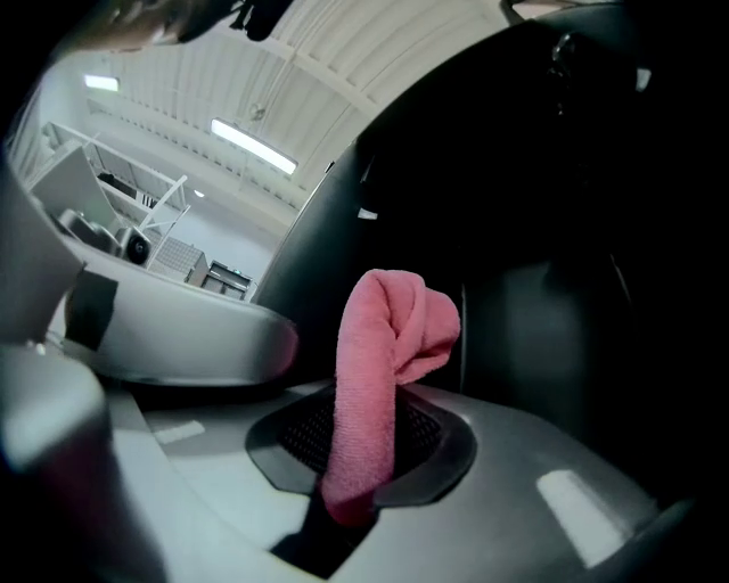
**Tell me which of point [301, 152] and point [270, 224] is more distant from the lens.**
point [270, 224]

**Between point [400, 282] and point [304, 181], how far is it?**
113.3 inches

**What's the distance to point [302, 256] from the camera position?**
5.3 inches

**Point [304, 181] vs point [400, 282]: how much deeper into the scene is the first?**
84.3 inches

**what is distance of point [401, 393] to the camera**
3.1 inches

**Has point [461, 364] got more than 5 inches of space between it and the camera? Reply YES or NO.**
YES

